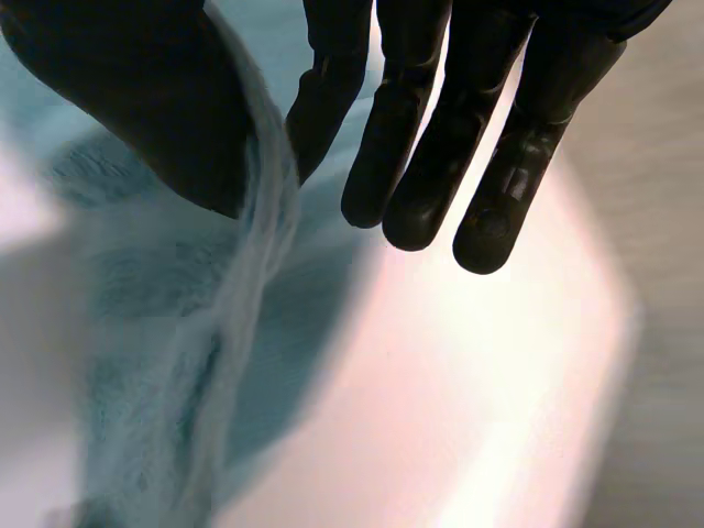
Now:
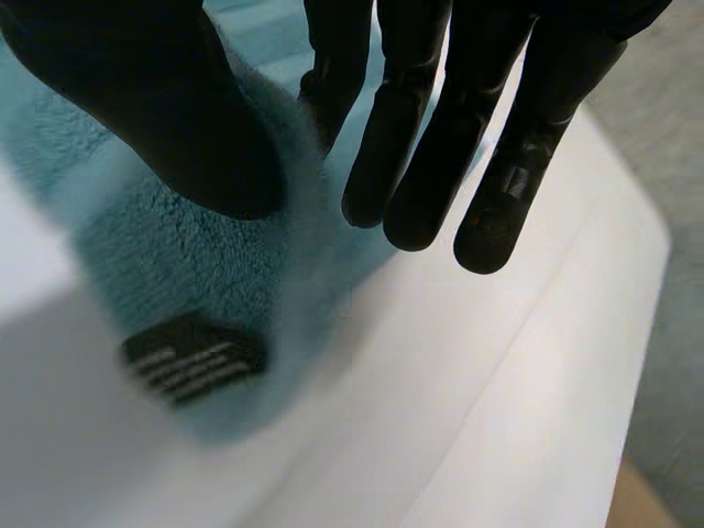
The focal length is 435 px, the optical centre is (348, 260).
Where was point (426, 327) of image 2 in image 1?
[382, 438]
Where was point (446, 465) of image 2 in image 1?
out of view
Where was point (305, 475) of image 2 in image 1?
out of view
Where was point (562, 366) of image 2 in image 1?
[511, 471]
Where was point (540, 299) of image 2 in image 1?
[499, 400]
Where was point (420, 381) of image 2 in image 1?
[369, 496]
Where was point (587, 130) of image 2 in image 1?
[570, 209]
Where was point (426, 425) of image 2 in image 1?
out of view
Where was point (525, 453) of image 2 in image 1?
out of view
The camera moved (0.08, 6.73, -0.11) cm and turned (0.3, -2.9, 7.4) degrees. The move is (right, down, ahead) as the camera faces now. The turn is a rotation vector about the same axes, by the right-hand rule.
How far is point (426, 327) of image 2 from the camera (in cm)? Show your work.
In image 1: (382, 438)
Lens distortion: small
Corrected for the turn = (382, 438) rotated by (-0.3, 2.9, -7.4) degrees = (427, 434)
Parallax in y = 434 − 327 = 107 px
Pixels from centre = 434 − 260 = 174 px
Depth = (focal length × move down − pixels from centre × move ahead) ÷ parallax = (435 × 6.73 − 174 × (-0.11)) ÷ 107 = (2927.55 − (-19.14)) ÷ 107 = 2946.69 ÷ 107 = 27.5 cm
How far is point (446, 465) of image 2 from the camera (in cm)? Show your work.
In image 1: out of view, so can't triangulate
Depth by eye ≈ 25.0 cm
